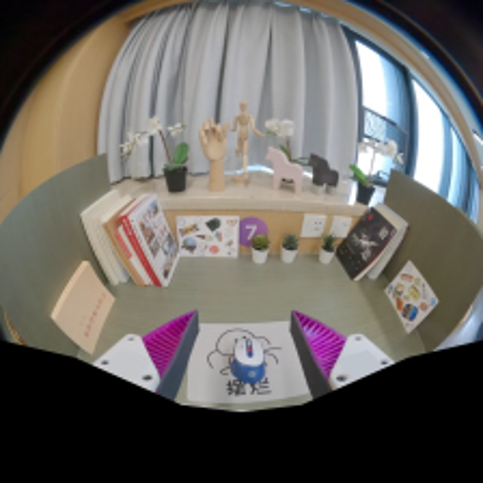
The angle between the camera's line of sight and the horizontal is 33°.
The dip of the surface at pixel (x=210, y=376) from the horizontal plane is 0°.
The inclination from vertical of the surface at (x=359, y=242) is 26°.
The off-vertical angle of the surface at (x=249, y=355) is 67°.
